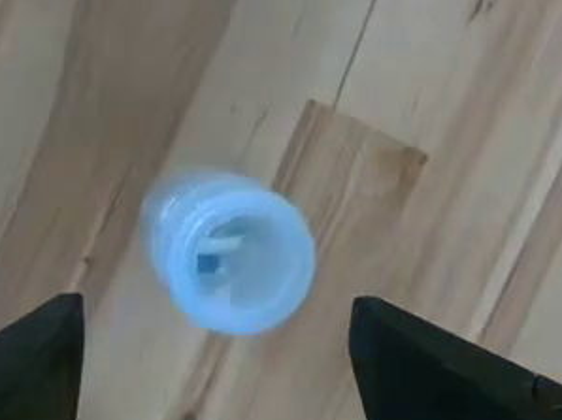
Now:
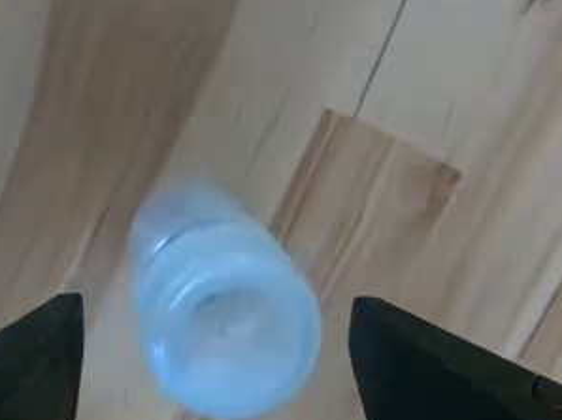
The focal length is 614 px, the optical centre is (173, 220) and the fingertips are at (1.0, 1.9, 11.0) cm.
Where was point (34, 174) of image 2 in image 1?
[54, 166]
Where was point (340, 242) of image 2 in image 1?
[325, 218]
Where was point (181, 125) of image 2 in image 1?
[184, 117]
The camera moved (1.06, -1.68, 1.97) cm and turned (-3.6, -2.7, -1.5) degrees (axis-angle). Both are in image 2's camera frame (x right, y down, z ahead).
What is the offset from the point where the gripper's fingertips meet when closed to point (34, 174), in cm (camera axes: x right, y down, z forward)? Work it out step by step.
Same point in image 1: (54, 166)
Lens distortion: small
Without the rotation = (54, 166) rotated by (3.6, 2.7, 1.5) degrees = (85, 125)
Shift in x = 85 − 34 = 51 px
Pixels from centre = 85 − 173 = -88 px
Depth = (focal length × move right − pixels from centre × move ahead) ÷ shift = (614 × 1.06 − (-88) × 1.97) ÷ 51 = (650.84 − (-173.36)) ÷ 51 = 824.2 ÷ 51 = 16.2 cm
Right of the camera = (x − centre x) × depth ÷ focal length = (34 − 173) × 16.2 ÷ 614 = -3.7 cm
Down from the camera = (y − centre y) × depth ÷ focal length = (174 − 220) × 16.2 ÷ 614 = -1.2 cm
Offset = (right, down, depth) − fingertips = (-3.7, -1.2, 16.2) − (1.0, 1.9, 11.0) = (-4.7, -3.1, 5.2) cm
If I closed now, would that point be between the fingertips? no
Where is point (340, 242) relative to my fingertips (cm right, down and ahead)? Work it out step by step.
Same point in image 1: (325, 218)
Lens distortion: small
Without the rotation = (325, 218) rotated by (3.6, 2.7, 1.5) degrees = (357, 184)
Shift in y = 184 − 242 = -58 px
Pixels from centre = 184 − 220 = -36 px
Depth = (focal length × move down − pixels from centre × move ahead) ÷ shift = (614 × (-1.68) − (-36) × 1.97) ÷ (-58) = (-1031.52 − (-70.92)) ÷ (-58) = -960.6 ÷ (-58) = 16.6 cm
Right of the camera = (x − centre x) × depth ÷ focal length = (340 − 173) × 16.6 ÷ 614 = 4.5 cm
Down from the camera = (y − centre y) × depth ÷ focal length = (242 − 220) × 16.6 ÷ 614 = 0.6 cm
Offset = (right, down, depth) − fingertips = (4.5, 0.6, 16.6) − (1.0, 1.9, 11.0) = (3.5, -1.3, 5.6) cm
If I closed now, would that point be between the fingertips? no
